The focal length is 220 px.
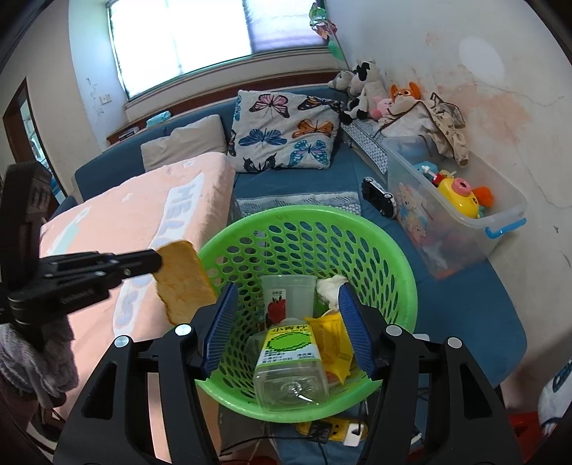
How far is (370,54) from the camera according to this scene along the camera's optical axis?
0.909m

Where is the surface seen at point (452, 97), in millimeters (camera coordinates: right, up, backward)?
(586, 475, -512)

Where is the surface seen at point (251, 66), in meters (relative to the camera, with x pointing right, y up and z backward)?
(-0.313, 1.406, -1.489)

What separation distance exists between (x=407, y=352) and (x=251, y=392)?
0.195 metres

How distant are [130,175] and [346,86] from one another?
60.29 inches

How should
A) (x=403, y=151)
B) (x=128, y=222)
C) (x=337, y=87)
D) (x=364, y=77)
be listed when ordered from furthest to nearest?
(x=337, y=87)
(x=364, y=77)
(x=403, y=151)
(x=128, y=222)

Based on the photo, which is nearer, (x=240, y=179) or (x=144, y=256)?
(x=144, y=256)

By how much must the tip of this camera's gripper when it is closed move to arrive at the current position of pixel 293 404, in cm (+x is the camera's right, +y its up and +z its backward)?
(0.3, -9.6, -0.1)

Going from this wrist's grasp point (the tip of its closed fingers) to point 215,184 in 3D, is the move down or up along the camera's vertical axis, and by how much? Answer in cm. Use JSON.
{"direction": "up", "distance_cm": 13.4}

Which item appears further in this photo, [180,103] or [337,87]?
[180,103]

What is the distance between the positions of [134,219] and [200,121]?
940 millimetres

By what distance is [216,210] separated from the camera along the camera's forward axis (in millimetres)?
399

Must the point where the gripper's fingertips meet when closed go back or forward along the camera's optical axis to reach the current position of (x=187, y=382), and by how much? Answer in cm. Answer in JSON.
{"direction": "back", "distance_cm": 7.9}

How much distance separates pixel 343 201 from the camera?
0.809 meters

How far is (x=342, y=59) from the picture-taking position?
1.144 meters

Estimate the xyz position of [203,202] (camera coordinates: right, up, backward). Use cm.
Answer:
(-16.0, 5.3, -39.6)

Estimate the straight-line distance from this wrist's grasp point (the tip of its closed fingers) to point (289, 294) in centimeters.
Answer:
18.7

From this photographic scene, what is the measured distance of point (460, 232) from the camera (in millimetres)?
377

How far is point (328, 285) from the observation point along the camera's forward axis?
33.1cm

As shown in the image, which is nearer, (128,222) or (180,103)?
(128,222)

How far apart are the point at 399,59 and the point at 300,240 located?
103.3 centimetres

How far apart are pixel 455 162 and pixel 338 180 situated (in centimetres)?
51.4

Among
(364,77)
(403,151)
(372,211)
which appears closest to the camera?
(403,151)

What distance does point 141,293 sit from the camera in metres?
0.259

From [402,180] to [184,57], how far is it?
6.890 feet

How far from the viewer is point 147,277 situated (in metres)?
0.280

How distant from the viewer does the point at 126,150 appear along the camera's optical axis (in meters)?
1.158
